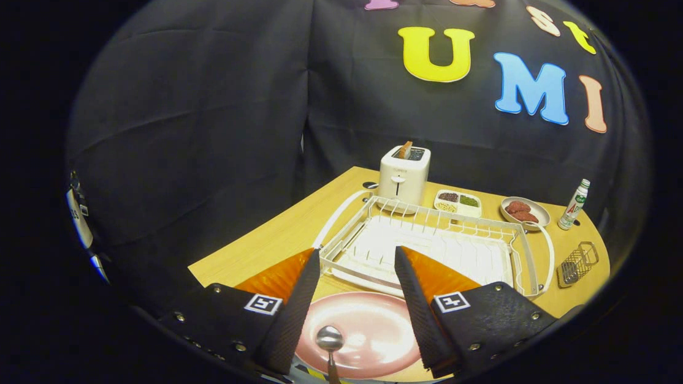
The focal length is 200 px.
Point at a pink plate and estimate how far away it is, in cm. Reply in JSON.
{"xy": [366, 314], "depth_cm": 22.8}
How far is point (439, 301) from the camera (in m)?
0.063
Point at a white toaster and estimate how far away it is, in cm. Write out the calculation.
Pixel: (404, 171)
Edges: (379, 175), (426, 182)
Size in pixels = √((426 - 379)² + (182 - 175)²) = 48 px
Real size ≈ 12.5 cm
Distance from the camera = focal length · real size / size in pixels = 200 · 12.5 / 48 = 52.1 cm
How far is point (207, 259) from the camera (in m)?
0.295
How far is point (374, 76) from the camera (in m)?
0.804
